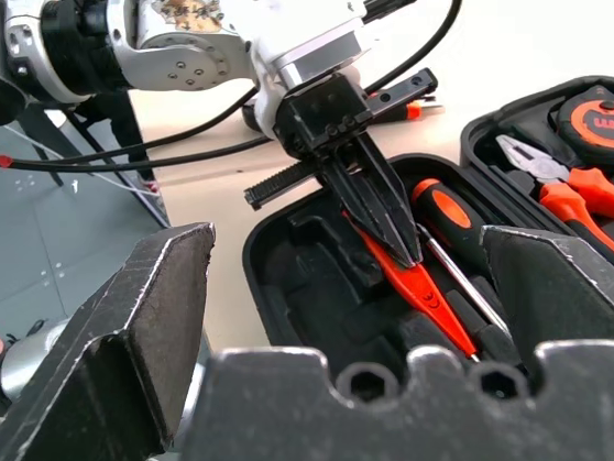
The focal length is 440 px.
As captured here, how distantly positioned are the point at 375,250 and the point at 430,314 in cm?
4.3

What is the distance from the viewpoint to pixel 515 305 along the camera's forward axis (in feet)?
0.29

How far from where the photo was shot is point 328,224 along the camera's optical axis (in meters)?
0.24

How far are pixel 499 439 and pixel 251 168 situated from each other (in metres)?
0.29

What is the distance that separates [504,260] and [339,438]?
0.211 feet

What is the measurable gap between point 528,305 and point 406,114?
271mm

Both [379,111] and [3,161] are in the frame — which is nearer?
[379,111]

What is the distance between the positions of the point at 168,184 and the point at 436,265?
197 mm

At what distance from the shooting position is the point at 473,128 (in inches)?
10.84

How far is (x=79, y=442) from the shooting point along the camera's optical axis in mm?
56

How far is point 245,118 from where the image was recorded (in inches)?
13.51

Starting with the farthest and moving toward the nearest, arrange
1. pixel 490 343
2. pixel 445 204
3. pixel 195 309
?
pixel 445 204 → pixel 490 343 → pixel 195 309

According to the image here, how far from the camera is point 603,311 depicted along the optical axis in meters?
0.06

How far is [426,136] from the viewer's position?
1.051 feet

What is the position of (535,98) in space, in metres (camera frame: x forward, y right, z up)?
(0.284, 0.152, 0.088)

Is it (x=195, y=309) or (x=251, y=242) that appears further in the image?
(x=251, y=242)

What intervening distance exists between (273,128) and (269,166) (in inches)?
3.79

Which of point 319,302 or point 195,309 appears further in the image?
point 319,302

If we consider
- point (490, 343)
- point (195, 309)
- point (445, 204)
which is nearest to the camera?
point (195, 309)

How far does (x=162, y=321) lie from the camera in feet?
0.23

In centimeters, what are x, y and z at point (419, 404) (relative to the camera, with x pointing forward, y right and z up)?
(4.5, 1.2, -1.8)

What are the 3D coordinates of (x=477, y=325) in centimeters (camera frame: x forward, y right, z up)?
(20.2, 8.0, -4.4)

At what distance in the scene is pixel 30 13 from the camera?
9.91 inches
